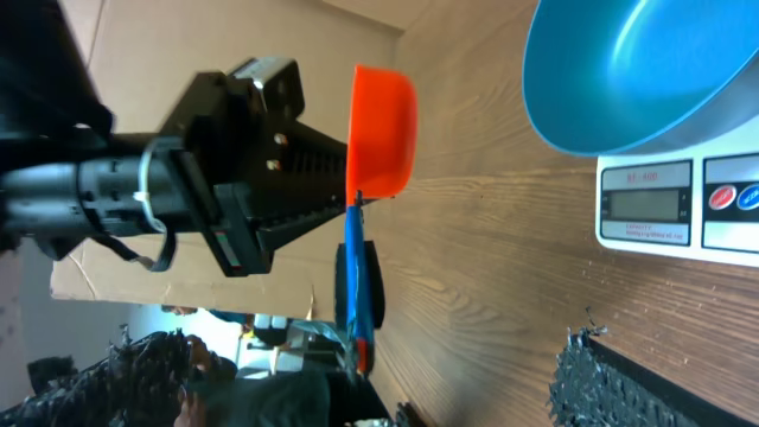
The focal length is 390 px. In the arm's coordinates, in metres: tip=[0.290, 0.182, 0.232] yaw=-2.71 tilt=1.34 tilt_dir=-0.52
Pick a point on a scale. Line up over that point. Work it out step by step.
Scale: pixel (678, 196)
Where the gripper would land: (375, 353)
Error right in the picture: about -0.036 m (measured parallel to the ground, though from here the point appears right of the landing spot)
Error up in the picture: about 0.115 m
Picture right, in the arm's axes = (cos(yaw), sin(yaw)) = (cos(-2.71), sin(-2.71)) = (-0.908, -0.418)
Picture up, in the arm's axes = (-sin(yaw), cos(yaw)) = (0.418, -0.908)
Move = error right * picture right + error up * picture up = -0.036 * (-0.908, -0.418) + 0.115 * (0.418, -0.908) = (0.081, -0.089) m
Goal = tip + move = (0.290, 0.182) + (0.081, -0.089) = (0.371, 0.093) m
Length of the move = sqrt(0.081^2 + (-0.089)^2) = 0.120 m
Lined up already (within 0.02 m)? 0.120 >= 0.02, so no
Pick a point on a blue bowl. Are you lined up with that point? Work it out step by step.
Blue bowl: pixel (642, 70)
Where the gripper would land: (375, 353)
Error right in the picture: about -0.017 m (measured parallel to the ground, though from here the point appears right of the landing spot)
Error up in the picture: about 0.203 m
Picture right, in the arm's axes = (cos(yaw), sin(yaw)) = (cos(-2.71), sin(-2.71)) = (-0.908, -0.418)
Picture up, in the arm's axes = (-sin(yaw), cos(yaw)) = (0.418, -0.908)
Move = error right * picture right + error up * picture up = -0.017 * (-0.908, -0.418) + 0.203 * (0.418, -0.908) = (0.100, -0.177) m
Goal = tip + move = (0.290, 0.182) + (0.100, -0.177) = (0.390, 0.005) m
Length of the move = sqrt(0.100^2 + (-0.177)^2) = 0.203 m
Lined up (within 0.02 m)? 0.203 >= 0.02, so no
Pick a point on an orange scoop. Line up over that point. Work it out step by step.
Orange scoop: pixel (383, 107)
Where the gripper would land: (375, 353)
Error right in the picture: about -0.019 m (measured parallel to the ground, though from here the point appears right of the landing spot)
Error up in the picture: about 0.100 m
Picture right, in the arm's axes = (cos(yaw), sin(yaw)) = (cos(-2.71), sin(-2.71)) = (-0.908, -0.418)
Picture up, in the arm's axes = (-sin(yaw), cos(yaw)) = (0.418, -0.908)
Move = error right * picture right + error up * picture up = -0.019 * (-0.908, -0.418) + 0.100 * (0.418, -0.908) = (0.059, -0.083) m
Goal = tip + move = (0.290, 0.182) + (0.059, -0.083) = (0.349, 0.099) m
Length of the move = sqrt(0.059^2 + (-0.083)^2) = 0.102 m
Lined up already (within 0.02 m)? 0.102 >= 0.02, so no
